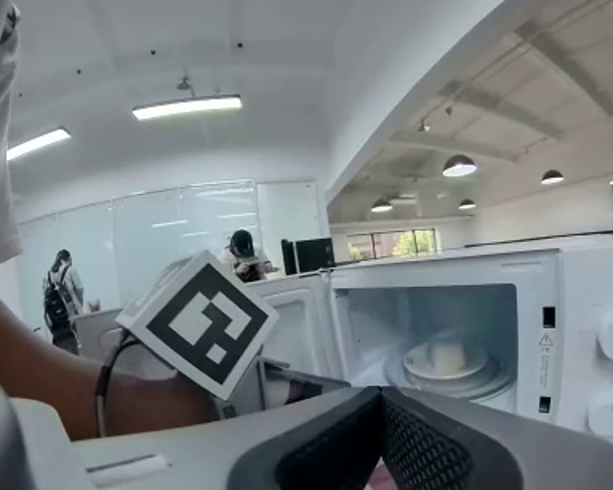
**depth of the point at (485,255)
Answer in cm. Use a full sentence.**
Along the camera's viewing axis, the point at (485,255) is 19.9 cm out.

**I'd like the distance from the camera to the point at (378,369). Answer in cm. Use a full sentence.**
Looking through the camera, the point at (378,369) is about 40.8 cm away.

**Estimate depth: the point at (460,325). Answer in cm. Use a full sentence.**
The camera sees the point at (460,325) at a depth of 43.8 cm.

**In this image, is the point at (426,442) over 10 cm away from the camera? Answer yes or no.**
no

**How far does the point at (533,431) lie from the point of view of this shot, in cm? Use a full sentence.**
The z-distance from the camera to the point at (533,431) is 4.1 cm.

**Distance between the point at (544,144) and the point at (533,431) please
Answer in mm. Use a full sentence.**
Measured point to point, the point at (544,144) and the point at (533,431) are 5631 mm apart.

